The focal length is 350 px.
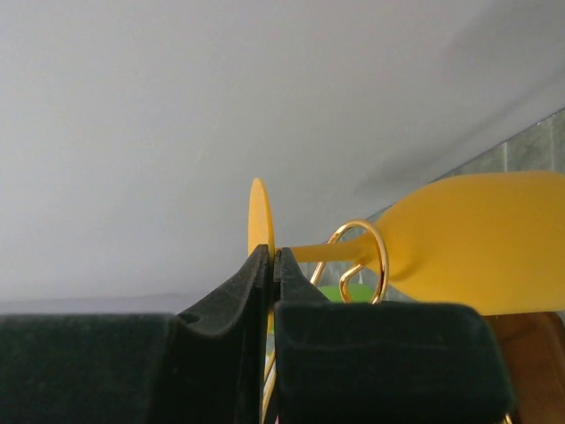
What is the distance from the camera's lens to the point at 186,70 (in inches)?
9.40

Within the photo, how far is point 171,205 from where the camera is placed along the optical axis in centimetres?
44.7

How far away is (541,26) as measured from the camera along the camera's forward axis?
23.7 cm

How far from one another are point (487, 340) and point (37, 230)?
1.804 ft

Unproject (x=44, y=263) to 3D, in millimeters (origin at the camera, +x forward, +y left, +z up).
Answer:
(595, 403, -88)

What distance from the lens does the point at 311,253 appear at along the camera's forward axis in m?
0.17

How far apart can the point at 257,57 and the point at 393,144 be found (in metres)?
0.19

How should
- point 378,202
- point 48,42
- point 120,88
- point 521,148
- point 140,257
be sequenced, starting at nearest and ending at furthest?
point 48,42, point 120,88, point 521,148, point 378,202, point 140,257

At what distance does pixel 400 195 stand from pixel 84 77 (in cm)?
40.0

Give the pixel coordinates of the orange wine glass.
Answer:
[478,239]

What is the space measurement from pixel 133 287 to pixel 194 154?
0.62m

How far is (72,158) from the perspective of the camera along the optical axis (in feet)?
1.04

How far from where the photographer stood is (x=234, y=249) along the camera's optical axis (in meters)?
0.66

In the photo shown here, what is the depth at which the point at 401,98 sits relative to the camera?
0.30m

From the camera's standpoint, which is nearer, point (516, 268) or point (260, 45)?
point (516, 268)

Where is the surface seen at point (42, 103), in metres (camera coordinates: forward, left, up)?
(0.250, 0.171, 0.077)

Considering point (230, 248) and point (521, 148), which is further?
point (230, 248)

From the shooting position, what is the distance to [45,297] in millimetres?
830
